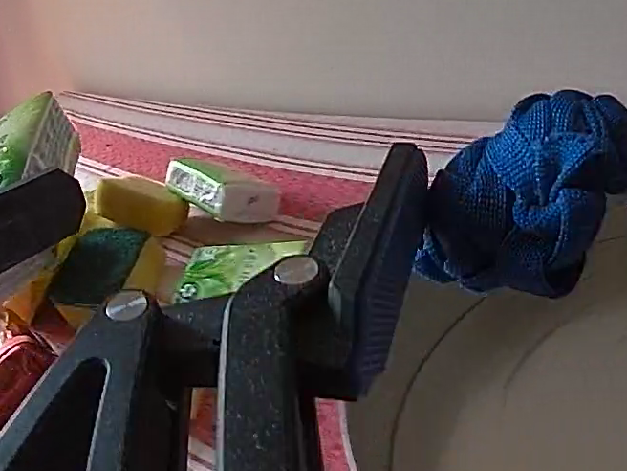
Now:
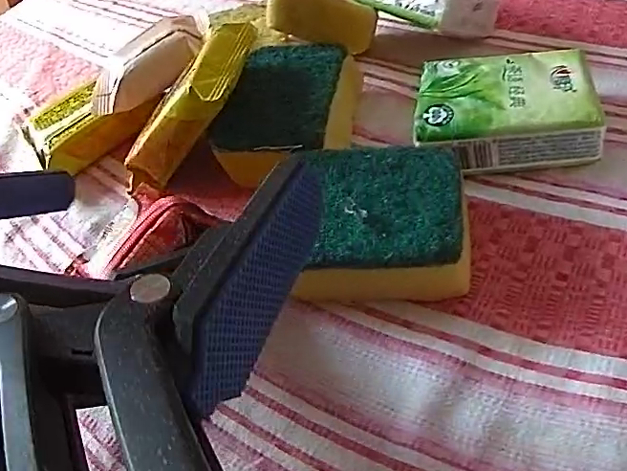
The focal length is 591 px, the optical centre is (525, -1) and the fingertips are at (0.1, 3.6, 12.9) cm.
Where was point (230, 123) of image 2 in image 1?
[63, 285]
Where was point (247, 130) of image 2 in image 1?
[72, 291]
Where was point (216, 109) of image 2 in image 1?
[52, 273]
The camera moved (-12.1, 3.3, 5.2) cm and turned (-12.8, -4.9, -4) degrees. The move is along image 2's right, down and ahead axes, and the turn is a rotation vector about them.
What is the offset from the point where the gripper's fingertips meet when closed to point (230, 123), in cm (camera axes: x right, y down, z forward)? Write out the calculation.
In image 1: (63, 285)
Lens distortion: too large to triangulate
Depth ~ 21.5 cm
Right of the camera ~ -12.0 cm
Down from the camera ~ 5.1 cm
Offset = (right, down, depth) - fingertips = (-12.0, 5.1, 21.5) - (0.1, 3.6, 12.9) = (-12.1, 1.5, 8.6) cm
Would the fingertips close on that exact spot? no
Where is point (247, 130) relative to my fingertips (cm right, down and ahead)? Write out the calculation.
In image 1: (72, 291)
Lens distortion: too large to triangulate
Depth ~ 21.3 cm
Right of the camera ~ -11.1 cm
Down from the camera ~ 5.2 cm
Offset = (right, down, depth) - fingertips = (-11.1, 5.2, 21.3) - (0.1, 3.6, 12.9) = (-11.2, 1.6, 8.4) cm
Would the fingertips close on that exact spot? no
